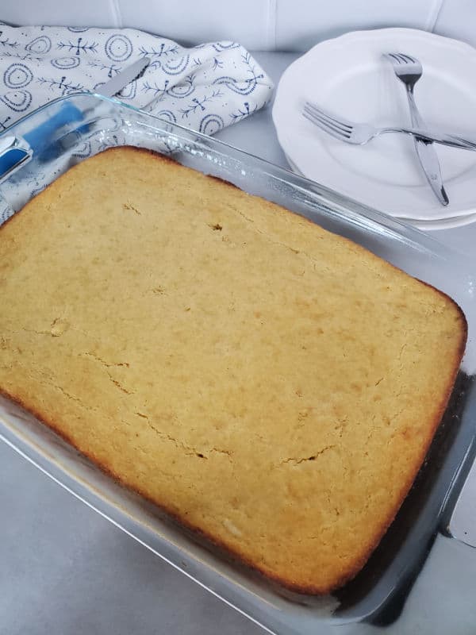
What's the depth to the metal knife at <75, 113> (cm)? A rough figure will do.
About 82 centimetres
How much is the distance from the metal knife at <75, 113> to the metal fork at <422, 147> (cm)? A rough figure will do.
About 34 centimetres
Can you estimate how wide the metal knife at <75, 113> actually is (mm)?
About 17 millimetres
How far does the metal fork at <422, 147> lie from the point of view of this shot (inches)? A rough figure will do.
About 33 inches
